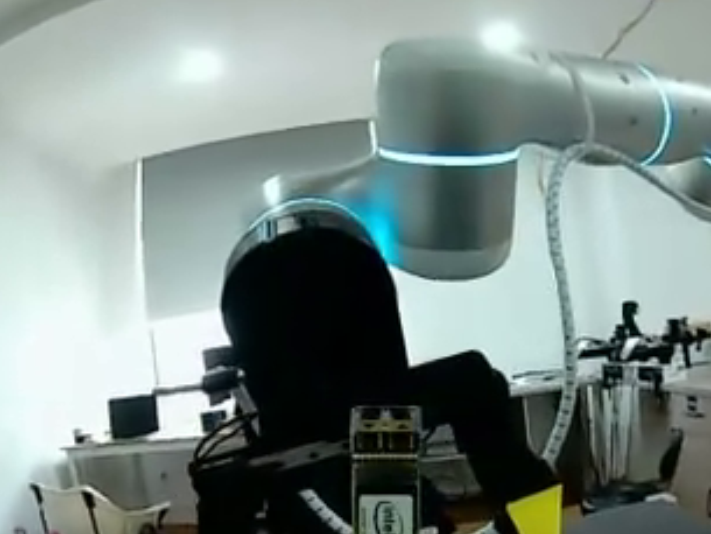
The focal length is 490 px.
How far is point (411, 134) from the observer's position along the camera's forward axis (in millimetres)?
304

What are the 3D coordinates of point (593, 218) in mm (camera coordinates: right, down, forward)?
(1538, -385, 2966)

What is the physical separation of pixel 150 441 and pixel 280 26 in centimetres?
214.6

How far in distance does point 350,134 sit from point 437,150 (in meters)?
3.005

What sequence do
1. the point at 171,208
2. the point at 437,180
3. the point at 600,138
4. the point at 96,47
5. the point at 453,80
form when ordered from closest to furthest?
the point at 453,80 → the point at 437,180 → the point at 600,138 → the point at 96,47 → the point at 171,208

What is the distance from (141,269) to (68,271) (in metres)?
0.536

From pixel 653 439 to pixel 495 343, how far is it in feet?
3.794

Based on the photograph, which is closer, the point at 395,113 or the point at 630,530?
the point at 395,113

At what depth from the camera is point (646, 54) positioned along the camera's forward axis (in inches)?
92.52

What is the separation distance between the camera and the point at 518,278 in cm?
292.9

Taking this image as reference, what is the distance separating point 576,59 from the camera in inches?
13.12

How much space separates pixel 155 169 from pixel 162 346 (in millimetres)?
1249

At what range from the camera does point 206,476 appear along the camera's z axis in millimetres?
182

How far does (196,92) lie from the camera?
258.0 cm

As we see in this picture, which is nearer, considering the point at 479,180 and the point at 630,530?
the point at 479,180

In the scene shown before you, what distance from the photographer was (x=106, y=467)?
2616 millimetres

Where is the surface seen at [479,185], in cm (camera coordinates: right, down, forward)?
(7.7, -5.4, 30.6)

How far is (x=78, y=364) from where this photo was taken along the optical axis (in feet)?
8.559

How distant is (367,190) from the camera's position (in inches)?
13.30

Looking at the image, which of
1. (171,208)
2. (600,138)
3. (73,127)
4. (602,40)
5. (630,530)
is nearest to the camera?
(600,138)

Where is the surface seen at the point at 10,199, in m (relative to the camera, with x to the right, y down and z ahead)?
(-1.850, -0.483, 2.180)

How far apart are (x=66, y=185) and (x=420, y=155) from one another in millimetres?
3154

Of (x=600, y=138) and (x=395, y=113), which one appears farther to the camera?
(x=600, y=138)
